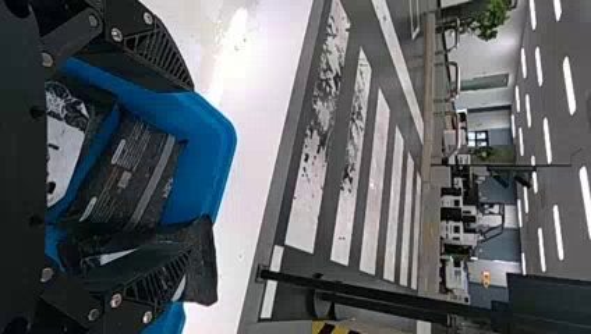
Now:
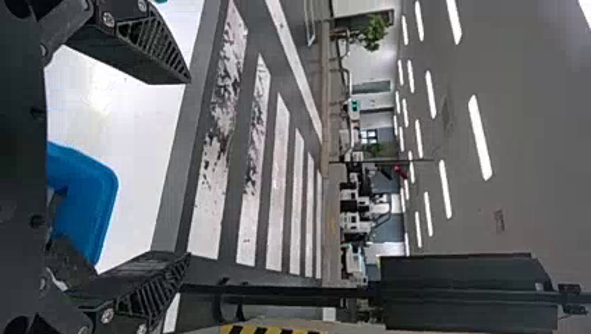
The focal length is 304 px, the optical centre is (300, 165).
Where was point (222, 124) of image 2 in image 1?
[322, 118]
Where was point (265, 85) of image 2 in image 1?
[366, 80]
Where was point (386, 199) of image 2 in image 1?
[498, 211]
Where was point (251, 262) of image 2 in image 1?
[345, 261]
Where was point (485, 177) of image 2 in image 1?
out of view
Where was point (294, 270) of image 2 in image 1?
[388, 276]
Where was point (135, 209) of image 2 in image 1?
[249, 180]
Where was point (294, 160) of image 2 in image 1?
[393, 160]
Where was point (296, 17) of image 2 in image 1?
[400, 9]
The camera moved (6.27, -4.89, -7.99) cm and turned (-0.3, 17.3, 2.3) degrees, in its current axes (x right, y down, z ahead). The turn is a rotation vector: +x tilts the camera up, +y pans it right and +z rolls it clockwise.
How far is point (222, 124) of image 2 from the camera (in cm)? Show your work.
In image 1: (322, 118)
Lens distortion: small
Corrected for the turn = (322, 118) rotated by (0.3, -17.3, -2.3) degrees = (227, 116)
Parallax in y = 116 − 124 = -8 px, too small to triangulate
Estimated depth ≈ 246.6 cm
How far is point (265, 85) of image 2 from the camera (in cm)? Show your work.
In image 1: (366, 80)
Lens distortion: small
Corrected for the turn = (366, 80) rotated by (0.3, -17.3, -2.3) degrees = (270, 79)
Parallax in y = 79 − 85 = -6 px, too small to triangulate
Estimated depth ≈ 356.3 cm
